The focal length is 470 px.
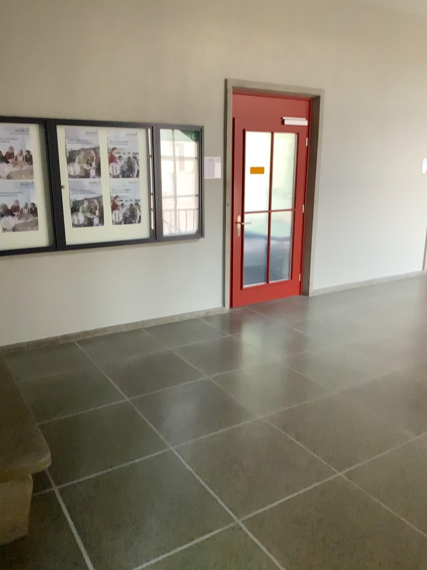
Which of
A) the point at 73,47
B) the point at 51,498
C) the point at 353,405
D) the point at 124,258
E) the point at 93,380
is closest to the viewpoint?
the point at 51,498

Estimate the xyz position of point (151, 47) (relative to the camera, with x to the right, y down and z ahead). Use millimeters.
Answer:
(-564, -2130, 4340)

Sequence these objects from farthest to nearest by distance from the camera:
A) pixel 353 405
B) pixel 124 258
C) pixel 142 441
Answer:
pixel 124 258, pixel 353 405, pixel 142 441

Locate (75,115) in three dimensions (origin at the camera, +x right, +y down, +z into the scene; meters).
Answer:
(-1.19, -1.42, 4.11)

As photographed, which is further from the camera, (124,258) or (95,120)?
(124,258)

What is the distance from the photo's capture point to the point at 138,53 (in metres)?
4.28

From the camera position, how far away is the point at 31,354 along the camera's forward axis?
409cm

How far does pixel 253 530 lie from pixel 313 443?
2.61 feet

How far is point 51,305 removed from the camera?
14.2ft

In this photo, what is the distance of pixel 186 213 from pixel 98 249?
101cm

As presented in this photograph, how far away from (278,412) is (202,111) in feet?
10.2

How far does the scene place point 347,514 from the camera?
7.40 feet

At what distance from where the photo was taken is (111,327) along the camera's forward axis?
4680mm

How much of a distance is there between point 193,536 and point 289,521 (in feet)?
1.49

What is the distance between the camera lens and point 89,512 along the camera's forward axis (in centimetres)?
224

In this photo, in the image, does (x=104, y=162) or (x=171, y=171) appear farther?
(x=171, y=171)

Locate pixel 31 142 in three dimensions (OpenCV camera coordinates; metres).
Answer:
(-1.52, -1.14, 3.95)

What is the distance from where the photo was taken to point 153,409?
3182mm

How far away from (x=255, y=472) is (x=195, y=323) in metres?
2.49

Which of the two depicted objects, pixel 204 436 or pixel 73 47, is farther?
pixel 73 47

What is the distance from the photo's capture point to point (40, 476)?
2445 millimetres

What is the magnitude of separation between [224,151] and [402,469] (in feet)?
11.5

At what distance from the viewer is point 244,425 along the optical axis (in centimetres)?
300
